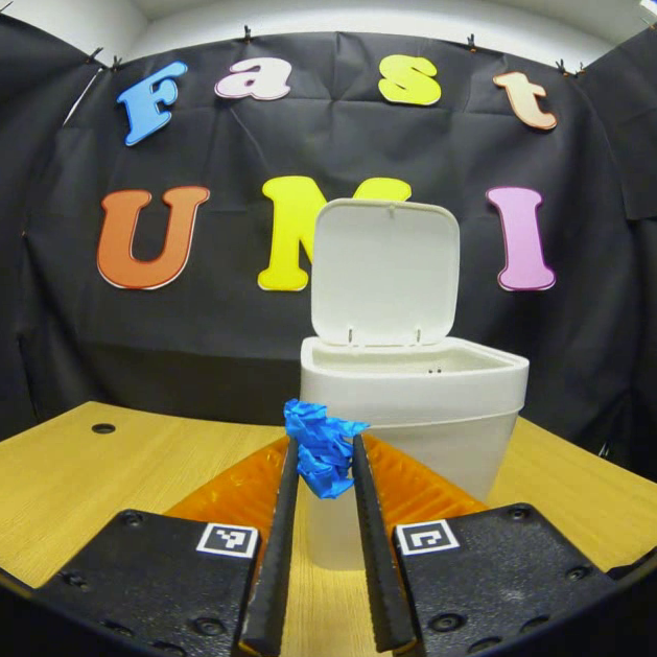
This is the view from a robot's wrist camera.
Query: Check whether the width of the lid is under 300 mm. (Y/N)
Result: Y
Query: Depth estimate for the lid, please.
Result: 378 mm
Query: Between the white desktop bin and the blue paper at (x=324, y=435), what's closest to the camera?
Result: the blue paper
